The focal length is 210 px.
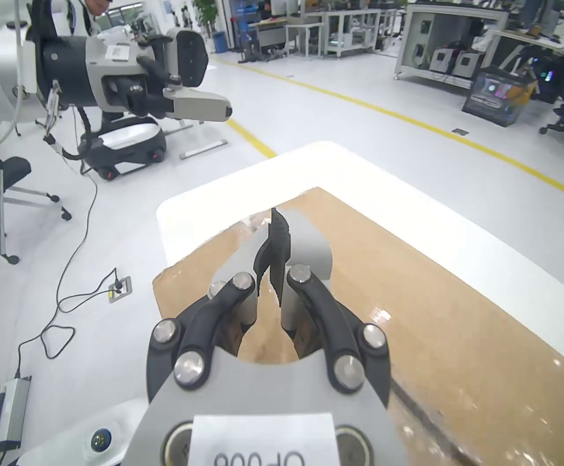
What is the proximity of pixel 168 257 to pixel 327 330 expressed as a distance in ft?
1.484

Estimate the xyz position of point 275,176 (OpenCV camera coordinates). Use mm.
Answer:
(6, -146, 604)

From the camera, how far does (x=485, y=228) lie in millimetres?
1129

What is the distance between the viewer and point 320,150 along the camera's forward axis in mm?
672

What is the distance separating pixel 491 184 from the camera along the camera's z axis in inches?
53.00

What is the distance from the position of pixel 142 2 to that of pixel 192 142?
5255 millimetres

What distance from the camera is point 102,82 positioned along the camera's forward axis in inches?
7.05

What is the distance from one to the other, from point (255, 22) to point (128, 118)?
424.0cm

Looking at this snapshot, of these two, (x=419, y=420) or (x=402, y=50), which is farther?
(x=402, y=50)

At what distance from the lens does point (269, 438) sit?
0.154ft

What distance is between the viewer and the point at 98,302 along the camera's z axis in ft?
3.511

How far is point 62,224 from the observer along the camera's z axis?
58.26 inches

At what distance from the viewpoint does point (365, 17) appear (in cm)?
390.8

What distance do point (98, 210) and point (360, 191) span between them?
1.835 metres

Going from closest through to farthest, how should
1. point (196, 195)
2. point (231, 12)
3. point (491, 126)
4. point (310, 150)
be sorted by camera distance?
point (196, 195)
point (310, 150)
point (491, 126)
point (231, 12)

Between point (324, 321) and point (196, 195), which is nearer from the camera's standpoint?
point (324, 321)

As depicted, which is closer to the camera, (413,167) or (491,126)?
(413,167)

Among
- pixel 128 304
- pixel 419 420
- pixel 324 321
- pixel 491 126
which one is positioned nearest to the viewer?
pixel 324 321

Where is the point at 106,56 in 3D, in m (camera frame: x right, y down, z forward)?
(-0.149, -0.155, 0.177)

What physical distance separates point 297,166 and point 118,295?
1.121 meters

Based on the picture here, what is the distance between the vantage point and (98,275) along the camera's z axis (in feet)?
3.850

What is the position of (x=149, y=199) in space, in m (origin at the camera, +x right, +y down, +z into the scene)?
(-0.933, -0.216, 1.588)

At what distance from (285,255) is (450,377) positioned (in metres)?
0.154
